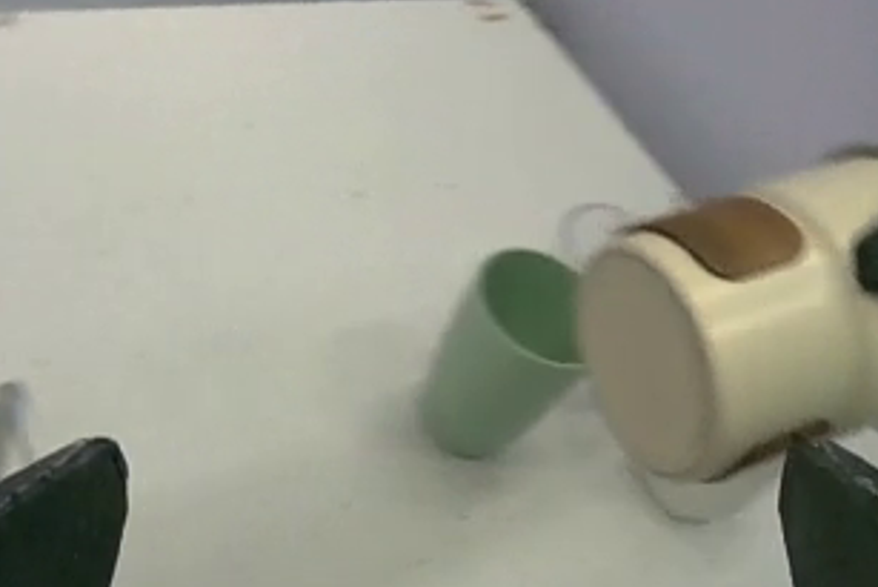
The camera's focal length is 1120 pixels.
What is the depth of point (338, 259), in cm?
67.6
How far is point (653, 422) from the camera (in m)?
0.27
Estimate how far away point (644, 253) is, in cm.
26.0
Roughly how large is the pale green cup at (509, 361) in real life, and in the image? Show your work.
Physical span ≈ 11.9 cm
Edge pixels: (462, 456), (559, 261)
Span in pixels = √((559 − 462)² + (456 − 261)²) = 218 px
